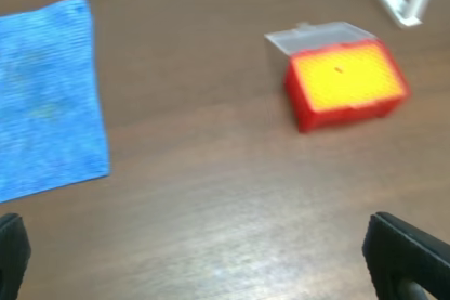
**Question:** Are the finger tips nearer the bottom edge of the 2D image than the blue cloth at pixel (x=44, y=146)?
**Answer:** Yes.

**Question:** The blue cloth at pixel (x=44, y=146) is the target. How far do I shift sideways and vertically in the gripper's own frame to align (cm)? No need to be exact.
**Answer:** Aligning the claw with the blue cloth at pixel (x=44, y=146) in the gripper frame takes 20 cm to the left and 17 cm down.

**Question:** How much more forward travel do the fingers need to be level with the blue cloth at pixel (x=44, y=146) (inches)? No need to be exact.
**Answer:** 12 in from the fingertips.

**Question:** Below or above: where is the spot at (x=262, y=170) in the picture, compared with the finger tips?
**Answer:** In the picture, the spot at (x=262, y=170) is above the finger tips.

